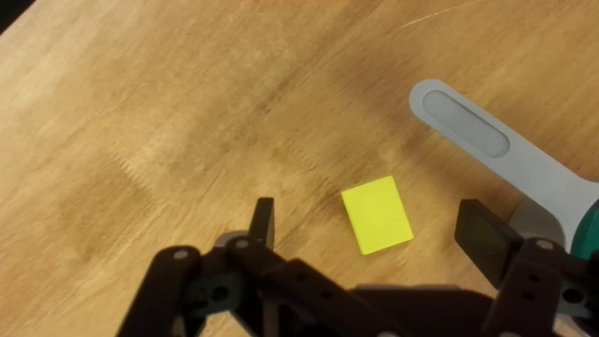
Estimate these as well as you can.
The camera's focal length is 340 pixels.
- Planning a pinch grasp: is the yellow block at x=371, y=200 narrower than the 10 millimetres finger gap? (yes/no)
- no
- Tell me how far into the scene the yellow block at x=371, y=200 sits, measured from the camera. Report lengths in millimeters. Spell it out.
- one hundred seventy-five millimetres
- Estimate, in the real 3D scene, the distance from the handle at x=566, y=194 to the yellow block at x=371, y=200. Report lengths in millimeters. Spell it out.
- eighty-one millimetres
